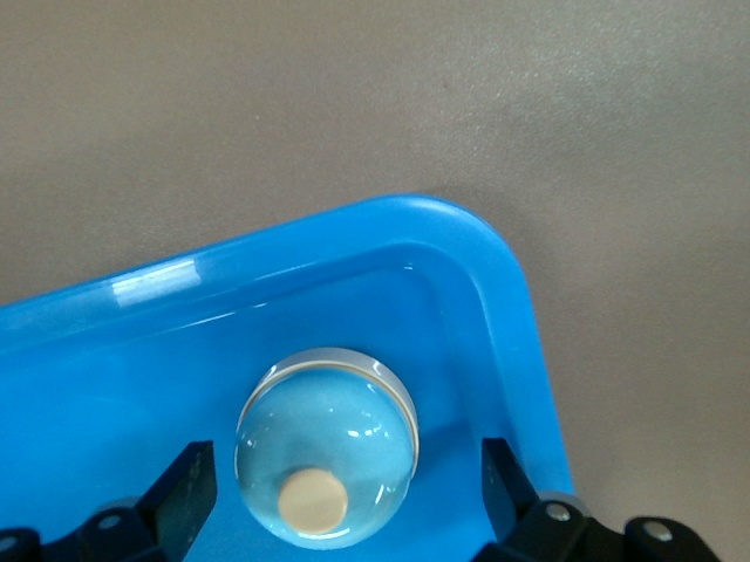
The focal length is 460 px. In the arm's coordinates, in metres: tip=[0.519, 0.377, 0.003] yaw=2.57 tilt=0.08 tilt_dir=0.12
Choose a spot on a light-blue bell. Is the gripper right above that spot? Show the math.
Light-blue bell: pixel (329, 452)
Going straight down, the gripper lands at: (347, 447)
Gap right in the image ≈ -0.002 m
Gap up in the image ≈ 0.016 m
Image right, in the arm's axes = (cos(yaw), sin(yaw)) = (cos(2.57), sin(2.57)) = (-0.841, 0.541)
Image up, in the arm's axes = (-sin(yaw), cos(yaw)) = (-0.541, -0.841)
Move = gap right × image right + gap up × image up = -0.002 × (-0.841, 0.541) + 0.016 × (-0.541, -0.841) = (-0.007, -0.015) m
New position = tip + move = (0.519, 0.377) + (-0.007, -0.015) = (0.512, 0.362) m
Distance to move = √((-0.007)² + (-0.015)²) = 0.017 m
Lined up (within 0.02 m)? 0.017 < 0.02, so yes
